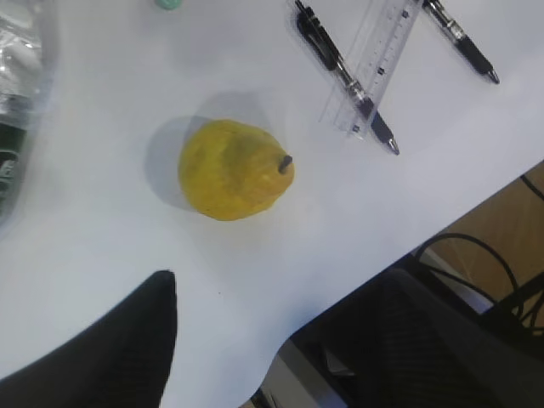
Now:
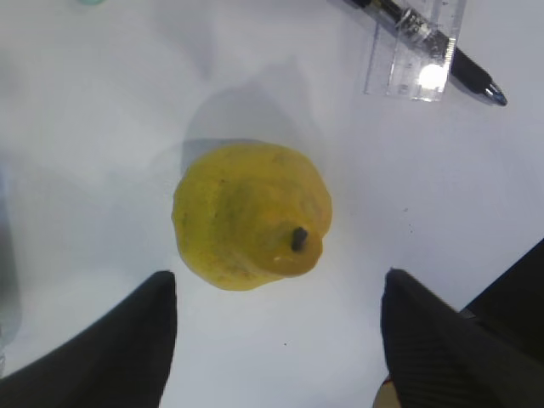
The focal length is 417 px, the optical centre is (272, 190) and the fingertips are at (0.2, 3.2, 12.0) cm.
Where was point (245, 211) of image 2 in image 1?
[251, 145]
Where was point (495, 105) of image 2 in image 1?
[392, 154]
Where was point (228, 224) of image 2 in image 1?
[236, 153]
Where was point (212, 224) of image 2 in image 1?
[221, 154]
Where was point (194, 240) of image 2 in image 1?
[204, 165]
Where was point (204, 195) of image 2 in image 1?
[218, 138]
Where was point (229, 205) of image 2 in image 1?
[239, 142]
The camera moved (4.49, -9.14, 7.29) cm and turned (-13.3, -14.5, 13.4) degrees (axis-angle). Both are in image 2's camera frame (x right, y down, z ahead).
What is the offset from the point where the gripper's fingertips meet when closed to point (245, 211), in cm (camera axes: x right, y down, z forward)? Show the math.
Match in image 1: (251, 145)
Lens distortion: small
With the camera's turn undone = (251, 145) rotated by (13.3, 14.5, -13.4) degrees = (336, 35)
Shift in y = 35 − 211 = -176 px
Pixels from centre = 35 − 190 = -155 px
Depth = (focal length × move down − pixels from centre × move ahead) / shift = (417 × (-9.14) − (-155) × 7.29) / (-176) = (-3811.38 − (-1129.95)) / (-176) = -2681.43 / (-176) = 15.2 cm
Right of the camera = (x − centre x) × depth / focal length = (245 − 272) × 15.2 / 417 = -1.0 cm
Down from the camera = (y − centre y) × depth / focal length = (211 − 190) × 15.2 / 417 = 0.8 cm
Offset = (right, down, depth) − fingertips = (-1.0, 0.8, 15.2) − (0.2, 3.2, 12.0) = (-1.2, -2.4, 3.2) cm
Between the fingers? no
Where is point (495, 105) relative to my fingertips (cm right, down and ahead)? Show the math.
Match in image 1: (392, 154)
Lens distortion: small
With the camera's turn undone = (392, 154) rotated by (13.3, 14.5, -13.4) degrees = (503, -4)
Shift in y = -4 − 105 = -109 px
Pixels from centre = -4 − 190 = -194 px
Depth = (focal length × move down − pixels from centre × move ahead) / shift = (417 × (-9.14) − (-194) × 7.29) / (-109) = (-3811.38 − (-1414.26)) / (-109) = -2397.12 / (-109) = 22.0 cm
Right of the camera ≈ 11.6 cm
Down from the camera ≈ -4.4 cm
Offset = (right, down, depth) − fingertips = (11.6, -4.4, 22.0) − (0.2, 3.2, 12.0) = (11.4, -7.6, 10.0) cm
Between the fingers? no
